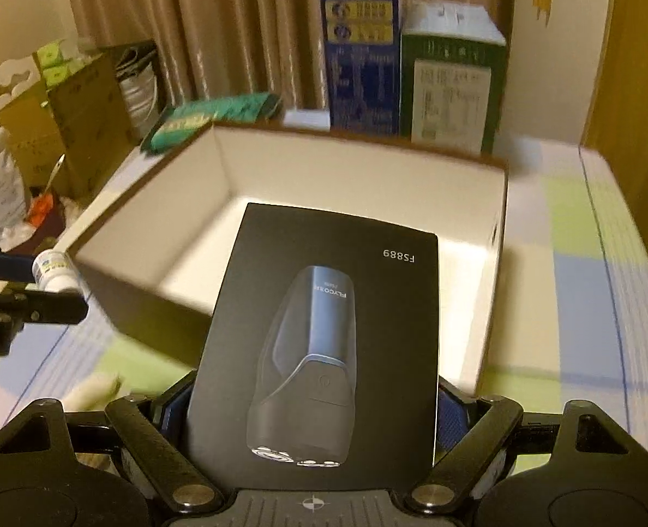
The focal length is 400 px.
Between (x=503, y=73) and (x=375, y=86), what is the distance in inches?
6.13

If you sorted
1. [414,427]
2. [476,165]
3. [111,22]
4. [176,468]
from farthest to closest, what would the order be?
[111,22] > [476,165] > [414,427] > [176,468]

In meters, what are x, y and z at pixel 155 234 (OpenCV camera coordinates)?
(-0.174, -0.031, 0.396)

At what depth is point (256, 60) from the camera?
4.417ft

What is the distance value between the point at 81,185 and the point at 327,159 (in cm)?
95.2

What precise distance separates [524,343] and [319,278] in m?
0.288

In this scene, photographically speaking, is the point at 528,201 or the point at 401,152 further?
the point at 528,201

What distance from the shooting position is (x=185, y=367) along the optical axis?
33.4cm

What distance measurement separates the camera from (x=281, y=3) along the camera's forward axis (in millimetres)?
1173

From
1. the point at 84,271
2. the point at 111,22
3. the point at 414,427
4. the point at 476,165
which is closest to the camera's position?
the point at 414,427

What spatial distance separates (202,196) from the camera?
46.3 centimetres

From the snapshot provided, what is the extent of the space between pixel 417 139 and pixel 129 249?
363 millimetres

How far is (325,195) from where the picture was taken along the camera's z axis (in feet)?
1.499

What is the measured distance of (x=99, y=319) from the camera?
0.376 meters

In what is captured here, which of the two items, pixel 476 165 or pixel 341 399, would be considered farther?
pixel 476 165

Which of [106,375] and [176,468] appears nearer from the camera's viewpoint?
[176,468]

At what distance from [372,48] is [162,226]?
0.310 metres

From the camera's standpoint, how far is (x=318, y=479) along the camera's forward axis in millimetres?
91

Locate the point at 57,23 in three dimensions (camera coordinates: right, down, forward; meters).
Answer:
(-1.165, -1.078, 1.272)

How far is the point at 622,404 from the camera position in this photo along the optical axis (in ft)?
0.863

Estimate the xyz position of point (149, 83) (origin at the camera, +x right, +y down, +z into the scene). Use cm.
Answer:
(-63.3, -66.7, 129.0)

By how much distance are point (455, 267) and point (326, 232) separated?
0.306m

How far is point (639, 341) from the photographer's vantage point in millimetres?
305
